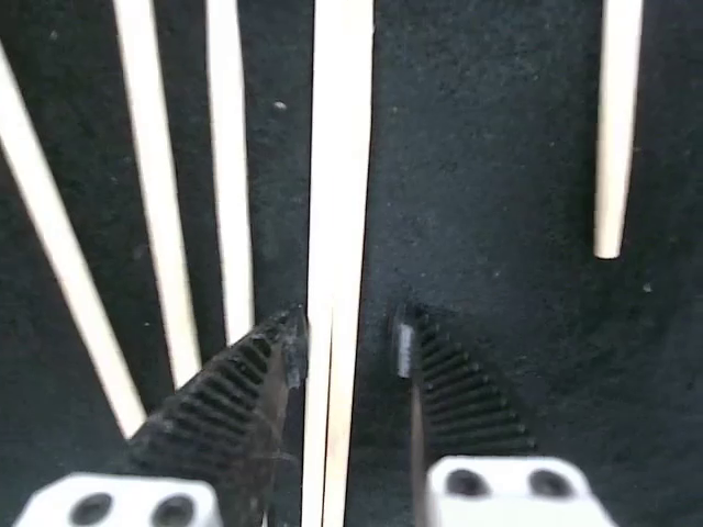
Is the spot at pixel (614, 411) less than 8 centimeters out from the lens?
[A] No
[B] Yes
[A] No
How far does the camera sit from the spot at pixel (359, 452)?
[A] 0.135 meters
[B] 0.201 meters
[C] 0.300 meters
[A] 0.135 meters
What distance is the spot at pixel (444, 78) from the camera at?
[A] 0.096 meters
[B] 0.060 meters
[A] 0.096 meters
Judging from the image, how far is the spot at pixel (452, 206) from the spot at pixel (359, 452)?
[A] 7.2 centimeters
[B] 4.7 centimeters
[A] 7.2 centimeters
